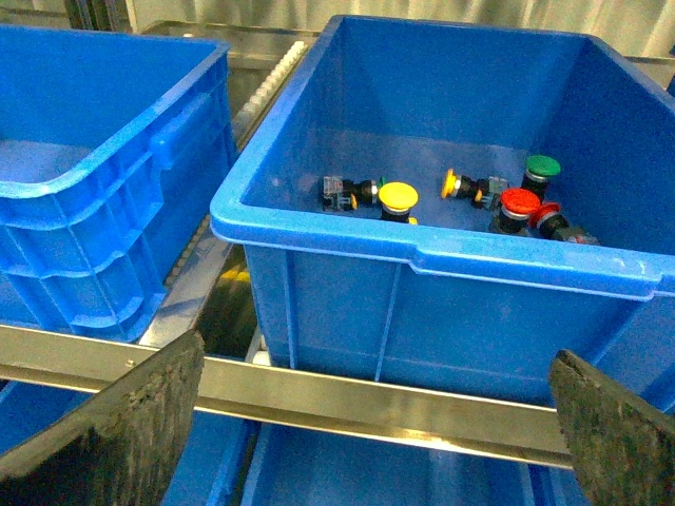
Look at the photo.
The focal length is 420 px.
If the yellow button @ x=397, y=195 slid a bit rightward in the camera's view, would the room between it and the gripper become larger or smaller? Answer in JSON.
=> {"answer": "larger"}
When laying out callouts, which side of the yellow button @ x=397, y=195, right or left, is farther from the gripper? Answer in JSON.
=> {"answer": "right"}
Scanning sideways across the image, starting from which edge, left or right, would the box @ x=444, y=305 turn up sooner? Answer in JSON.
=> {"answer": "right"}
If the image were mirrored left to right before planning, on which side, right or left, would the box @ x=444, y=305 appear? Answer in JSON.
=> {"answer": "left"}
